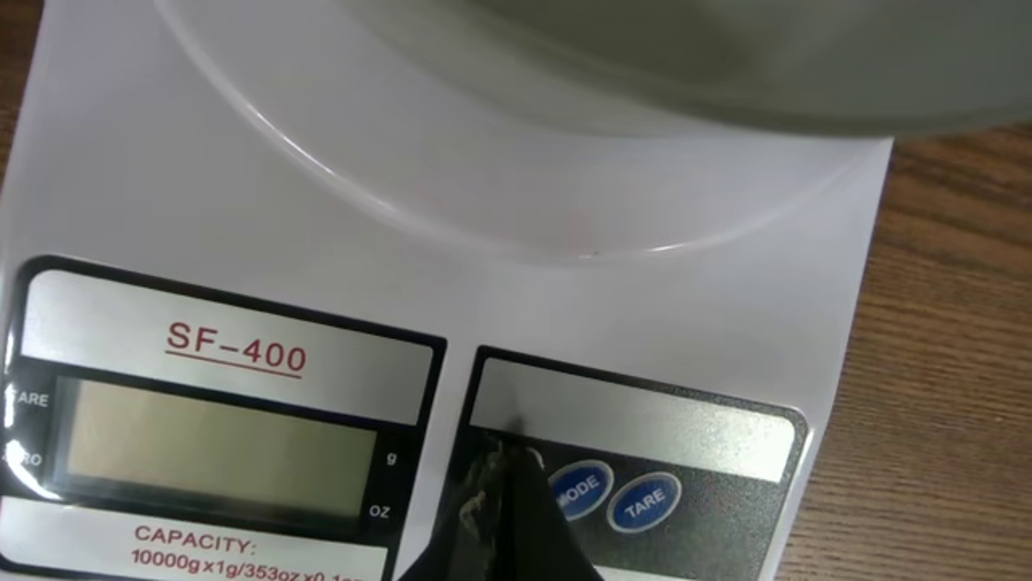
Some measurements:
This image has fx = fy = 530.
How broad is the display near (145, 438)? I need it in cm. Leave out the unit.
1.7

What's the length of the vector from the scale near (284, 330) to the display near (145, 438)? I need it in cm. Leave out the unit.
3.0

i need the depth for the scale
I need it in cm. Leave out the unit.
9.0

